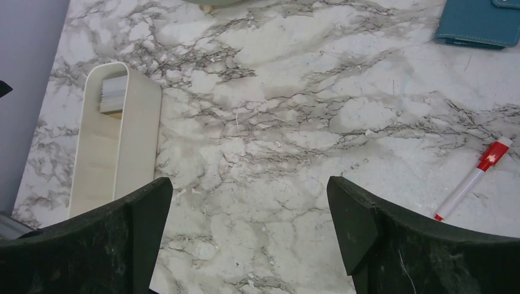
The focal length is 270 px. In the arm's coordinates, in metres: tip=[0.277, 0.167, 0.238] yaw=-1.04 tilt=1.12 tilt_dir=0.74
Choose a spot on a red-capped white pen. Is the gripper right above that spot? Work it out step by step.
Red-capped white pen: at (497, 149)
Going straight down, the gripper lands at: (322, 192)
Error right in the image ≈ 0.191 m
Error up in the image ≈ 0.041 m
Image right, in the arm's axes = (cos(yaw), sin(yaw)) = (cos(-1.04), sin(-1.04)) = (0.506, -0.862)
Image up, in the arm's axes = (-sin(yaw), cos(yaw)) = (0.862, 0.506)
Move = error right × image right + error up × image up = 0.191 × (0.506, -0.862) + 0.041 × (0.862, 0.506) = (0.132, -0.144) m
Target = tip + move = (0.277, 0.167) + (0.132, -0.144) = (0.409, 0.023) m
Distance to move = √(0.132² + (-0.144)²) = 0.195 m
Lined up (within 0.02 m)? 0.195 ≥ 0.02, so no
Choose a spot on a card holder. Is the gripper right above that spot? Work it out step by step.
Card holder: at (479, 24)
Going straight down, the gripper lands at: (322, 192)
Error right in the image ≈ 0.191 m
Error up in the image ≈ 0.183 m
Image right, in the arm's axes = (cos(yaw), sin(yaw)) = (cos(-1.04), sin(-1.04)) = (0.506, -0.862)
Image up, in the arm's axes = (-sin(yaw), cos(yaw)) = (0.862, 0.506)
Move = error right × image right + error up × image up = 0.191 × (0.506, -0.862) + 0.183 × (0.862, 0.506) = (0.254, -0.072) m
Target = tip + move = (0.277, 0.167) + (0.254, -0.072) = (0.531, 0.095) m
Distance to move = √(0.254² + (-0.072)²) = 0.264 m
Lined up (within 0.02 m)? 0.264 ≥ 0.02, so no
